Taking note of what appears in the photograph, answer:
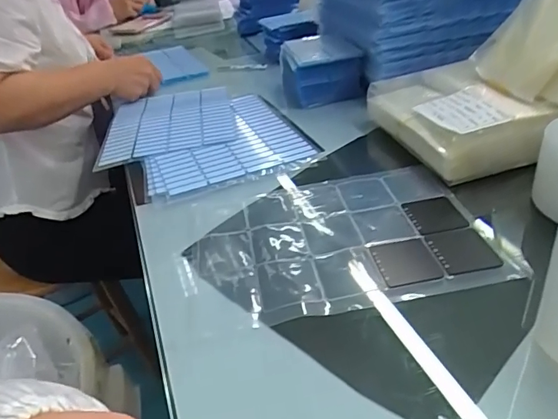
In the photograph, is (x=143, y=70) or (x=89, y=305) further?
(x=89, y=305)

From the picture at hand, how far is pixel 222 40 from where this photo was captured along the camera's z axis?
1.190 m

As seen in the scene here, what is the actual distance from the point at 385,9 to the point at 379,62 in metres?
0.075

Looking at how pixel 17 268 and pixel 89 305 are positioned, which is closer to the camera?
pixel 17 268

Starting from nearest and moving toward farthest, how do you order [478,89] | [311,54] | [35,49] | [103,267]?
1. [478,89]
2. [35,49]
3. [311,54]
4. [103,267]

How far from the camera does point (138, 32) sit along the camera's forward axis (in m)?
1.337

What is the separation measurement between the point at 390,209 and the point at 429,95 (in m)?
0.174

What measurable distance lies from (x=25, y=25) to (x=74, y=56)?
0.113 meters

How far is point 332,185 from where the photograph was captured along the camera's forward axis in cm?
52.6

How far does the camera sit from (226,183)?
55.8 cm

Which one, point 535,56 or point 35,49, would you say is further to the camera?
point 35,49

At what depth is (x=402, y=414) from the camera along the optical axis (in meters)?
0.299

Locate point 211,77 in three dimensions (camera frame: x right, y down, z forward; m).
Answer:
(-0.132, -0.259, 0.926)

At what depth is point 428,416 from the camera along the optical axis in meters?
0.294

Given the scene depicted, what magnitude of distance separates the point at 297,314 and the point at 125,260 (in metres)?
0.654

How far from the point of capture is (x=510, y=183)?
517 mm

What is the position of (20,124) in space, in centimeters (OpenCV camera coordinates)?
(-38.3, -12.6, 70.2)

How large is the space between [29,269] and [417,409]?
2.794ft

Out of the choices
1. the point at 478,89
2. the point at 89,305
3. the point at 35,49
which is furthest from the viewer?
the point at 89,305

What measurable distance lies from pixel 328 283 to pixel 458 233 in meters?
0.139

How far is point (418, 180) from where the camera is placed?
20.87 inches

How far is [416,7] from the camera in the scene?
24.32 inches

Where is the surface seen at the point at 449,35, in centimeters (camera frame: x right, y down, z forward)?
(23.6, -24.0, 65.2)
